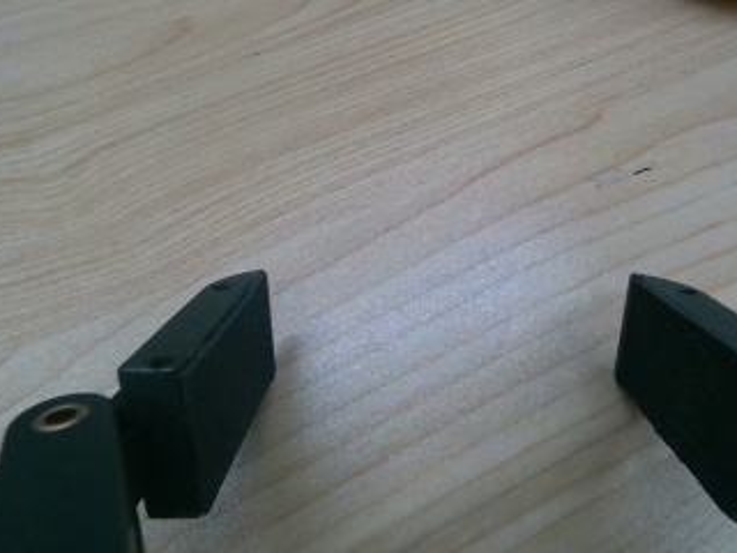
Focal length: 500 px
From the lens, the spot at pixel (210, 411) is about 7.0cm away.
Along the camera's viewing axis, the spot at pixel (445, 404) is 10.2cm out.
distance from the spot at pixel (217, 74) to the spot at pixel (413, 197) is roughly 7.3cm
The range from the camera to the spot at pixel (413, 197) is 12.7cm.
